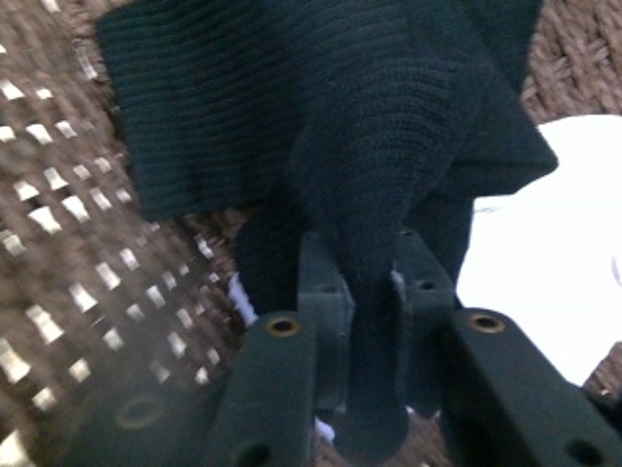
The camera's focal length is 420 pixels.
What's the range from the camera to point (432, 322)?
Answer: 3 in
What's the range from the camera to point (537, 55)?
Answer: 5 in
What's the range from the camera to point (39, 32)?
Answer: 5 in
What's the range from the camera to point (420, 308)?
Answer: 3 in
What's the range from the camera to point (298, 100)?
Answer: 4 in
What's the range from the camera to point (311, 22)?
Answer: 4 in
